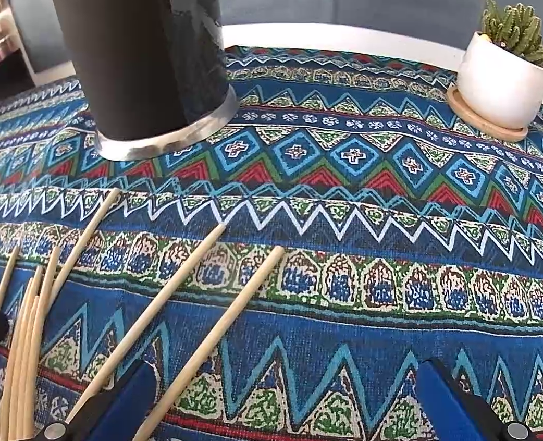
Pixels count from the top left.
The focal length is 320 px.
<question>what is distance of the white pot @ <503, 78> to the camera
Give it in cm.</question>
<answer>18.1</answer>
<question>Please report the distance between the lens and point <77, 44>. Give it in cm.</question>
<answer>14.7</answer>
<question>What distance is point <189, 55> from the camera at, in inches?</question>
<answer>6.8</answer>
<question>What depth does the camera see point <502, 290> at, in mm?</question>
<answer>124</answer>
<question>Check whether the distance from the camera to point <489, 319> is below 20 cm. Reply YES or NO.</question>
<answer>YES</answer>
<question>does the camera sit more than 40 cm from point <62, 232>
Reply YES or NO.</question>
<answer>NO</answer>
